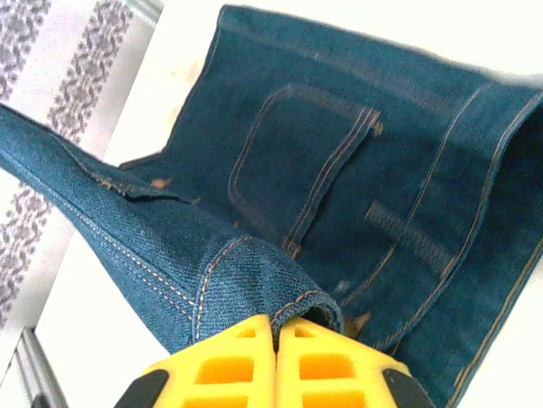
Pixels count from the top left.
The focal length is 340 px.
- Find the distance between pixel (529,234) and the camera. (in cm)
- Around 16.9 centimeters
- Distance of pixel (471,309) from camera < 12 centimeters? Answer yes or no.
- No
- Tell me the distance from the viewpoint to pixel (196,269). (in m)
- Around 0.110 meters
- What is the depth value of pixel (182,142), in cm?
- Around 44.4 centimeters
